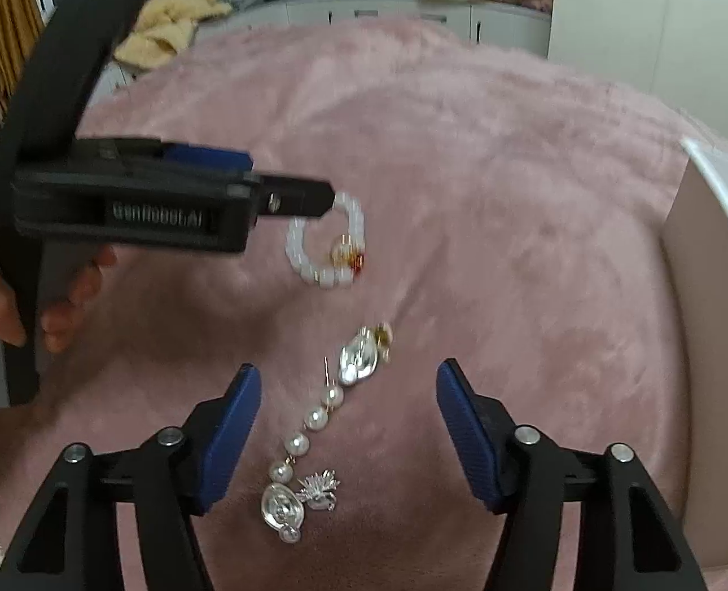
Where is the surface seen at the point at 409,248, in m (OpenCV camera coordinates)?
(0.029, -0.030, 0.217)

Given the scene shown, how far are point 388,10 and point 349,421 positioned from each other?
1770 mm

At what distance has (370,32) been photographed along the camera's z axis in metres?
0.428

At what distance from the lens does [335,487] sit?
14.1 centimetres

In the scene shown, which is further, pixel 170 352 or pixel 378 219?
pixel 378 219

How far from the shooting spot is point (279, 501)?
13.7 cm

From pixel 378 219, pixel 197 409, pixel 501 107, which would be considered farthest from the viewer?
pixel 501 107

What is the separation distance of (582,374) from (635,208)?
7.71 inches

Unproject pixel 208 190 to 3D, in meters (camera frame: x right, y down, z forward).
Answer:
(-0.043, -0.029, 0.086)

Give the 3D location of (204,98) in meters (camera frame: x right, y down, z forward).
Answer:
(-0.175, -0.216, 0.308)

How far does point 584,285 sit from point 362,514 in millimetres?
187

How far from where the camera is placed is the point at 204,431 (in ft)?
0.254

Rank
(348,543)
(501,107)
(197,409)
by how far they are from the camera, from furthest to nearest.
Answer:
1. (501,107)
2. (348,543)
3. (197,409)

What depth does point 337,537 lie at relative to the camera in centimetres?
12.7

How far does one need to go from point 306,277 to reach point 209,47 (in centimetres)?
89.6

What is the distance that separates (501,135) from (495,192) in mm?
100

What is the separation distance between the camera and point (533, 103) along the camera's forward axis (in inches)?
13.77

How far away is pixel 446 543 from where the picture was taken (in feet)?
0.401

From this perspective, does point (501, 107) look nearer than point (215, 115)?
No

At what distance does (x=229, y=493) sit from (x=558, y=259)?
238 mm

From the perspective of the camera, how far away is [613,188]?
25.4cm

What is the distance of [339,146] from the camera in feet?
0.871

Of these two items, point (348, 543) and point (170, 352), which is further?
point (170, 352)
